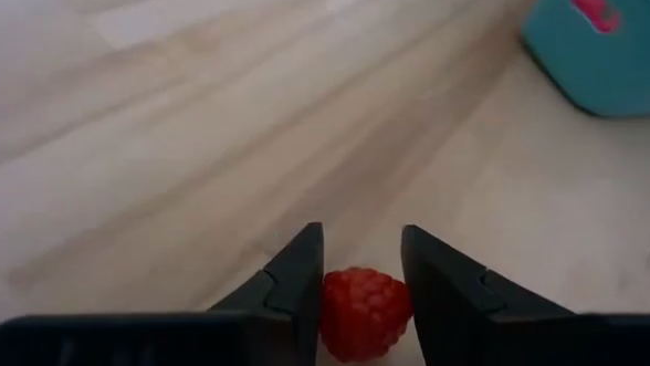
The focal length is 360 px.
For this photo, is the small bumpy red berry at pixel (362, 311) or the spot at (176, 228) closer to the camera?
the small bumpy red berry at pixel (362, 311)

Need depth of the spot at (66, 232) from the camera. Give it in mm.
98 mm

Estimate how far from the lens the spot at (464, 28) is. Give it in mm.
231 mm

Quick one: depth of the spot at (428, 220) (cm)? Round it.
14 cm

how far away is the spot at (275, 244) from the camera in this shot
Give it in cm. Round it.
11 cm

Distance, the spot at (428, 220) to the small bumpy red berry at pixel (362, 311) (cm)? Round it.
6 cm

